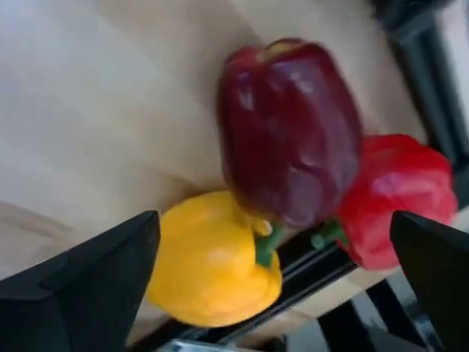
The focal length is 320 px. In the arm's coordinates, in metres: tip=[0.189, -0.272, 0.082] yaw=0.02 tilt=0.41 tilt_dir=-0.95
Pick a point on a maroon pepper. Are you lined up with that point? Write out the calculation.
Maroon pepper: at (290, 132)
Spot straight below the gripper: (254, 155)
Gap right in the picture ~ 0.015 m
Gap up in the picture ~ 0.011 m
Picture right, in the arm's axes = (cos(yaw), sin(yaw)) = (cos(0.02), sin(0.02)) = (1.000, 0.020)
Picture up, in the arm's axes = (-sin(yaw), cos(yaw)) = (-0.020, 1.000)
Move = gap right * picture right + gap up * picture up = 0.015 * (1.000, 0.020) + 0.011 * (-0.020, 1.000) = (0.015, 0.011) m
Goal = tip + move = (0.189, -0.272) + (0.015, 0.011) = (0.204, -0.261) m
Distance to move = sqrt(0.015**2 + 0.011**2) = 0.019 m
Lined up (within 0.02 m)? 0.019 < 0.02, so yes
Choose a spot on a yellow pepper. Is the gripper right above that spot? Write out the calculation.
Yellow pepper: at (216, 259)
Spot straight below the gripper: (254, 155)
Gap right in the picture ~ -0.023 m
Gap up in the picture ~ -0.066 m
Picture right, in the arm's axes = (cos(yaw), sin(yaw)) = (cos(0.02), sin(0.02)) = (1.000, 0.020)
Picture up, in the arm's axes = (-sin(yaw), cos(yaw)) = (-0.020, 1.000)
Move = gap right * picture right + gap up * picture up = -0.023 * (1.000, 0.020) + (-0.066) * (-0.020, 1.000) = (-0.022, -0.066) m
Goal = tip + move = (0.189, -0.272) + (-0.022, -0.066) = (0.167, -0.338) m
Distance to move = sqrt((-0.022)**2 + (-0.066)**2) = 0.070 m
Lined up (within 0.02 m)? 0.070 >= 0.02, so no
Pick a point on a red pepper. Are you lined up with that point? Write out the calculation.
Red pepper: at (397, 199)
Spot straight below the gripper: (254, 155)
Gap right in the picture ~ 0.080 m
Gap up in the picture ~ -0.040 m
Picture right, in the arm's axes = (cos(yaw), sin(yaw)) = (cos(0.02), sin(0.02)) = (1.000, 0.020)
Picture up, in the arm's axes = (-sin(yaw), cos(yaw)) = (-0.020, 1.000)
Move = gap right * picture right + gap up * picture up = 0.080 * (1.000, 0.020) + (-0.040) * (-0.020, 1.000) = (0.081, -0.038) m
Goal = tip + move = (0.189, -0.272) + (0.081, -0.038) = (0.270, -0.310) m
Distance to move = sqrt(0.081**2 + (-0.038)**2) = 0.089 m
Lined up (within 0.02 m)? 0.089 >= 0.02, so no
